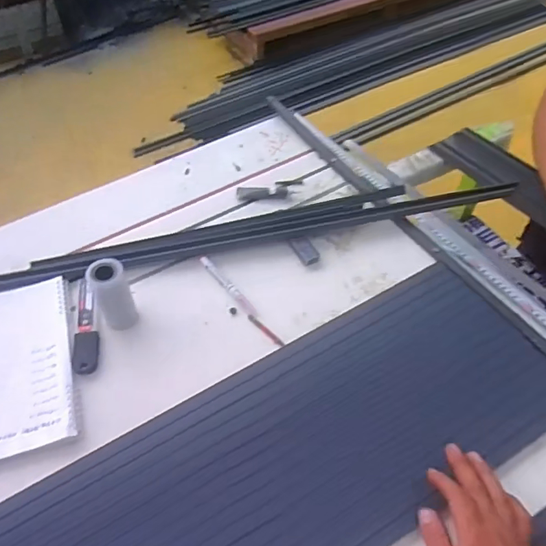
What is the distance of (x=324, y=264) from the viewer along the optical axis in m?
0.772

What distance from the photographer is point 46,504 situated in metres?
0.534

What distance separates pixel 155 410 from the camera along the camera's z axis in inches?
24.40

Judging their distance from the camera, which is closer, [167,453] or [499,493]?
[499,493]

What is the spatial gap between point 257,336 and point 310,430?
0.149m

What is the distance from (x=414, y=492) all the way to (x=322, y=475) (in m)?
0.101

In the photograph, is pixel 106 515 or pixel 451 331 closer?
pixel 106 515

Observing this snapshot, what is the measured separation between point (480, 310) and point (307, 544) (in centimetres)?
39.3

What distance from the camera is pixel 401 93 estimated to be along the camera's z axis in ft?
7.107

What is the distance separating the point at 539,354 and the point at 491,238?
59.0 centimetres

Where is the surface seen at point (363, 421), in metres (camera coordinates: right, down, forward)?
(0.110, 0.184, 0.615)

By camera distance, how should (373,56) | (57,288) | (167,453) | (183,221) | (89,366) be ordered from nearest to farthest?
(167,453)
(89,366)
(57,288)
(183,221)
(373,56)

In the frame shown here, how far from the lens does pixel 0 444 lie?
575 millimetres

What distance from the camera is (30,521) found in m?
0.520

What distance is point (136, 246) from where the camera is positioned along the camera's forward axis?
0.801m

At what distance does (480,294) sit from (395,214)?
0.181m

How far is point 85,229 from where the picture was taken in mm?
810

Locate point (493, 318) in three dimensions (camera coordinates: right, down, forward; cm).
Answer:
(30.0, 6.3, 70.8)

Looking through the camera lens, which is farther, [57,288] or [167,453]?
[57,288]

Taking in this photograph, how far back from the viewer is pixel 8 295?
2.323 feet

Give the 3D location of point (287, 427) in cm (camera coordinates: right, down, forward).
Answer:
(1.7, 19.0, 60.7)

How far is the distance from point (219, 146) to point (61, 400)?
55.7cm

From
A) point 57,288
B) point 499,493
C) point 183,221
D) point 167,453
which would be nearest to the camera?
point 499,493
